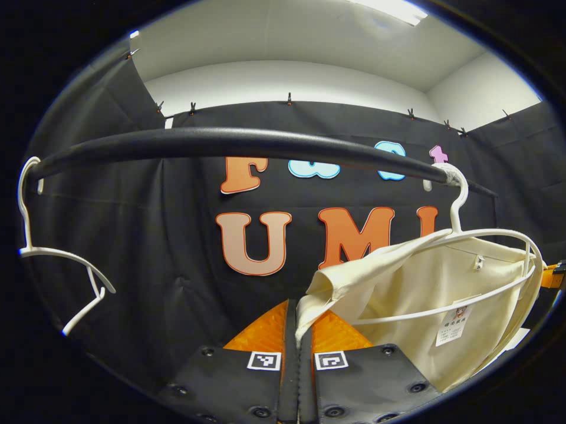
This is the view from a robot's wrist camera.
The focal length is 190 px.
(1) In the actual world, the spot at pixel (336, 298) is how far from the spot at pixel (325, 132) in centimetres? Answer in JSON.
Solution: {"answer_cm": 103.3}
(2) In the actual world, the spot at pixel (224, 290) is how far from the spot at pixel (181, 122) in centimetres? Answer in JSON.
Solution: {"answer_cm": 108.4}
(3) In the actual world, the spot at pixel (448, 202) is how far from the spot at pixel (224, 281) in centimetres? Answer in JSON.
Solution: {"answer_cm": 117.3}
